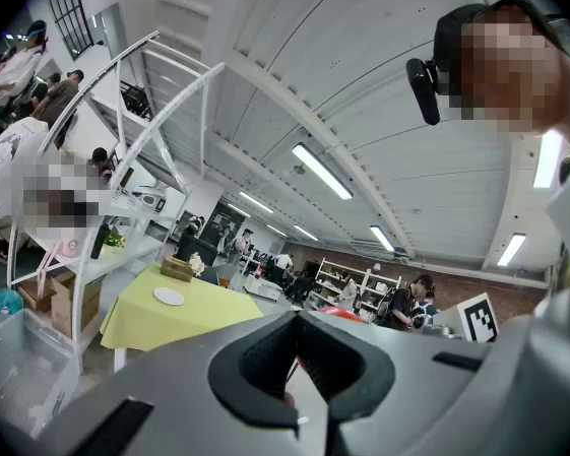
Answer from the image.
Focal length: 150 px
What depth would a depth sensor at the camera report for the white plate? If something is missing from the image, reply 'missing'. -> around 0.61 m
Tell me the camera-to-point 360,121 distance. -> around 1.50 m
